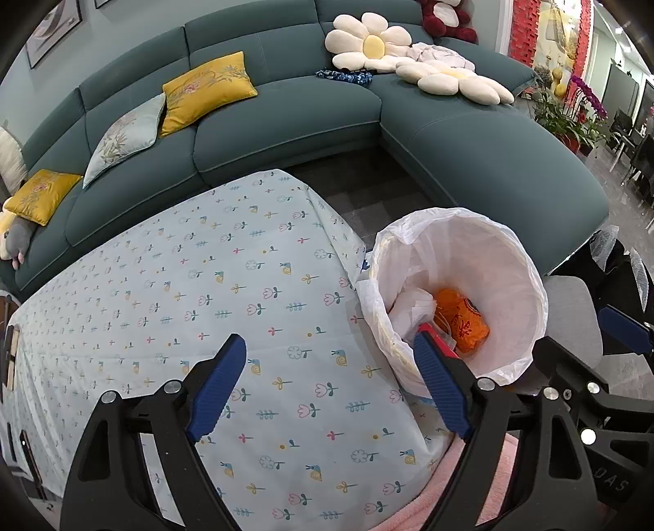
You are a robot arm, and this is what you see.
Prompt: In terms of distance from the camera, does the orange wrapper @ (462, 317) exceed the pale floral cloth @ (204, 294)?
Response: yes

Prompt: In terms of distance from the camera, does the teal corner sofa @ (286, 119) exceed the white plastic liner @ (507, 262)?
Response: yes

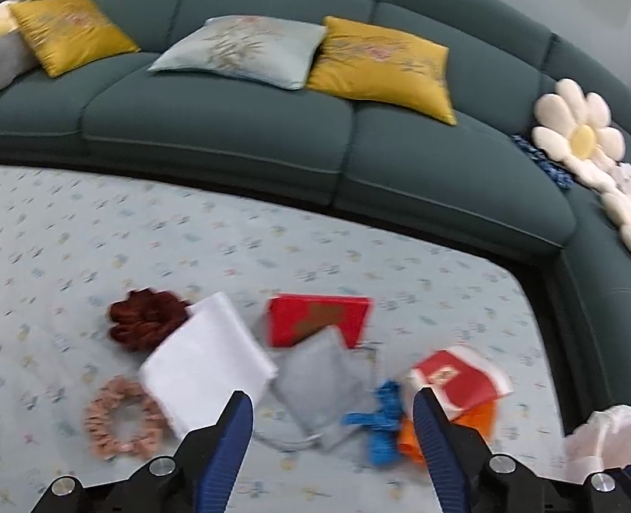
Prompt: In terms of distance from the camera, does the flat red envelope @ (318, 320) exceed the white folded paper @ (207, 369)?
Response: yes

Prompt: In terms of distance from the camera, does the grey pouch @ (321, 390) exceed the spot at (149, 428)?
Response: yes

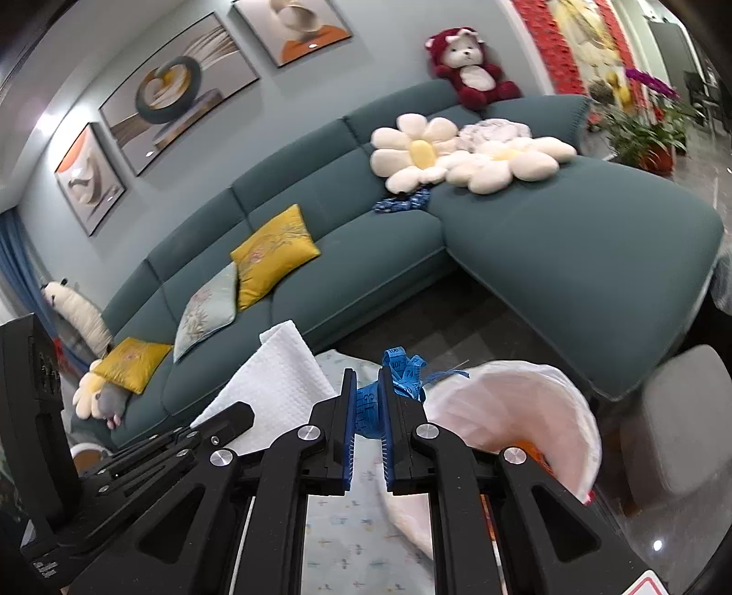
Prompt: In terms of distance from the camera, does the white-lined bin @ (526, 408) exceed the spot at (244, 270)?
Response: no

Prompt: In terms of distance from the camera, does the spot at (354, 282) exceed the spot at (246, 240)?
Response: no

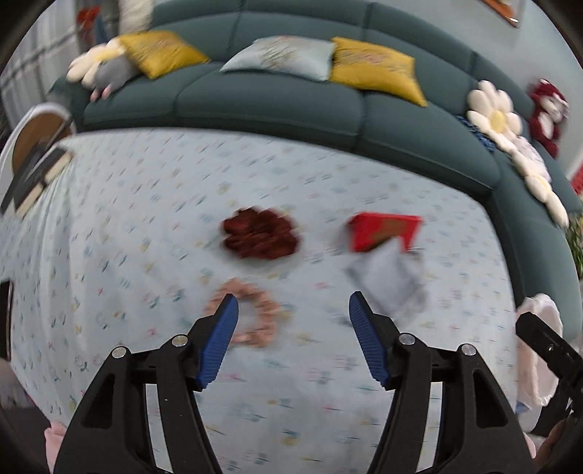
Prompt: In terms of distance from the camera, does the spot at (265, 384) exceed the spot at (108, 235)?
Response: no

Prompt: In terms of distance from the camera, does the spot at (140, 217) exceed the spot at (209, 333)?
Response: yes

